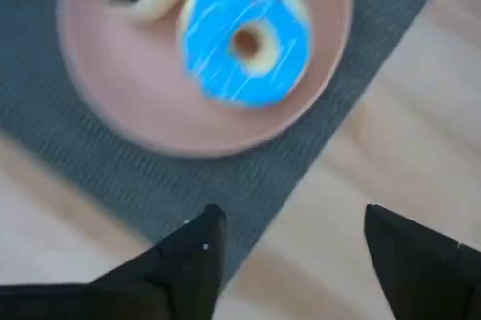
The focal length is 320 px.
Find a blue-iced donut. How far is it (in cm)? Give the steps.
Location: (248, 78)
Edges: (181, 46), (311, 46)
Size in pixels = 311 - 181 = 130 px
True size: about 7.7 cm
Distance from the camera = focal length * true size / size in pixels = 320 * 7.7 / 130 = 19.0 cm
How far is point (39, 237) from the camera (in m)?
0.252
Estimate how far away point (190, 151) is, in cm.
21.2
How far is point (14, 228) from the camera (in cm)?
25.3
